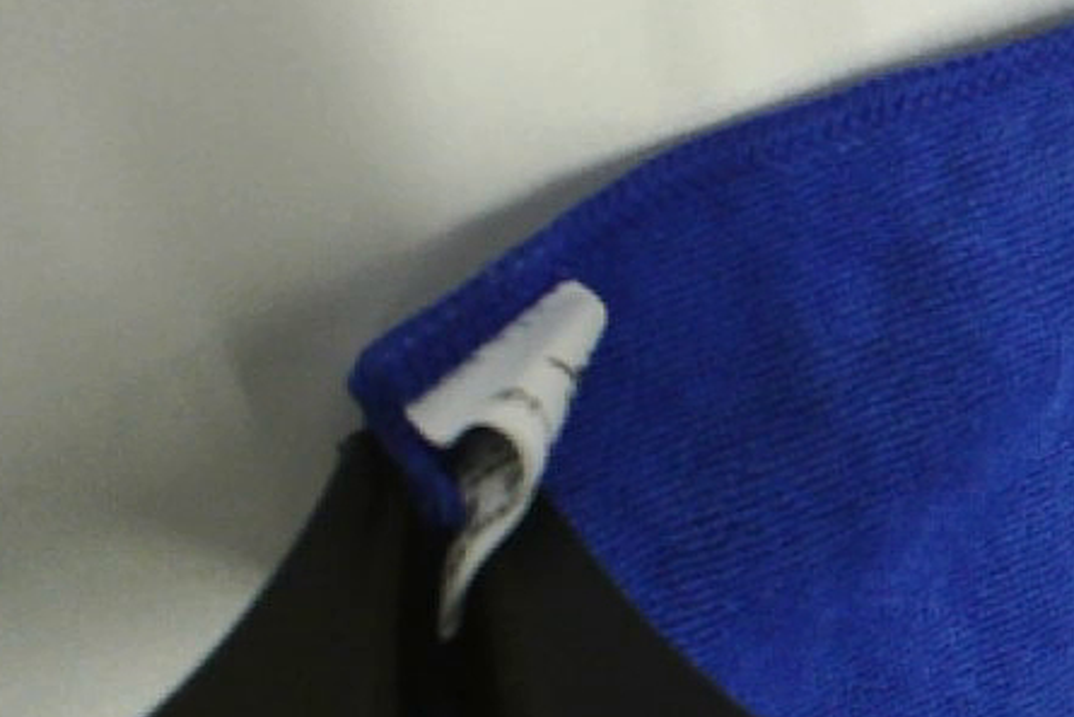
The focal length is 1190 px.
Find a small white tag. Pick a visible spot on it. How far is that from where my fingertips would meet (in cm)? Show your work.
Where the fingertips would meet: at (422, 521), depth ≈ 12.1 cm
Small white tag: at (532, 346), depth ≈ 11.4 cm
Ahead = object depth − fingertip depth = 11.4 − 12.1 = -0.7 cm
Right of the fingertips ≈ 1.1 cm
Down from the fingertips ≈ -1.8 cm
Distance = √(ahead² + right² + down²) = √((-0.7)² + 1.1² + (-1.8)²) = 2.2 cm
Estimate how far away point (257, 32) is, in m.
0.11
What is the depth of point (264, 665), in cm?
7.7
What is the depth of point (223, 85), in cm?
11.4
